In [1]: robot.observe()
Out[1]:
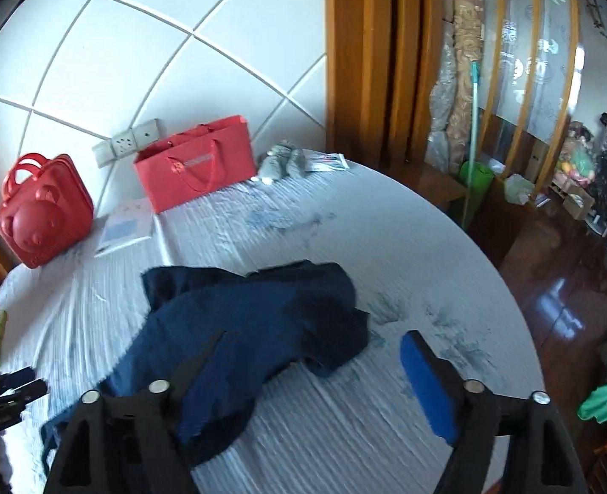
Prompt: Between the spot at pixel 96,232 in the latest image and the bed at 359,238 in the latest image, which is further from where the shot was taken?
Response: the spot at pixel 96,232 in the latest image

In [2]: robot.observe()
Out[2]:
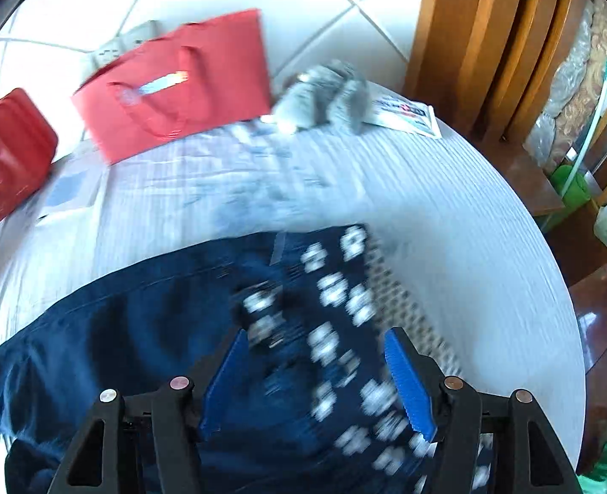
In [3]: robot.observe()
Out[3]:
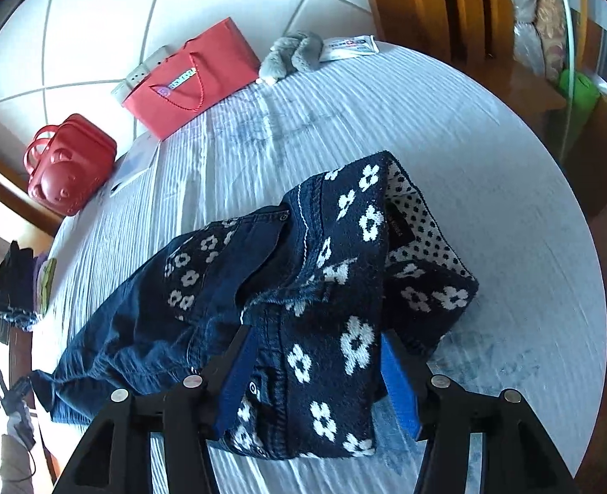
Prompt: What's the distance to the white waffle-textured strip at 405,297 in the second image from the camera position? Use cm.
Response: 19.9 cm

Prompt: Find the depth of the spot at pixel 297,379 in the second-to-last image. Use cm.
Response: 15.3 cm

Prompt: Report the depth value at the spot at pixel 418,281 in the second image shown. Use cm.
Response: 21.4 cm

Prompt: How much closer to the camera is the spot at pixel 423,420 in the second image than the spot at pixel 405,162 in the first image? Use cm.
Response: 103.0 cm

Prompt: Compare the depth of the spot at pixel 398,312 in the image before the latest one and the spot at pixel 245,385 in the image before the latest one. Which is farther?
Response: the spot at pixel 398,312 in the image before the latest one

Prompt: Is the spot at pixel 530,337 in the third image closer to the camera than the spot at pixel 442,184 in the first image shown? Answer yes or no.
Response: yes

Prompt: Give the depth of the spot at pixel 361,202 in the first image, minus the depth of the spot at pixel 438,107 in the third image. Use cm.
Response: 28.9 cm

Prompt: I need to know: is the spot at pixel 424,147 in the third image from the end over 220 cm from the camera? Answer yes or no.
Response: no

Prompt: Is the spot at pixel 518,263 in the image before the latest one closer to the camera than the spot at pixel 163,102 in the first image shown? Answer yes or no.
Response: yes

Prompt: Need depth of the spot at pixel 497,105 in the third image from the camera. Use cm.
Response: 23.3 cm

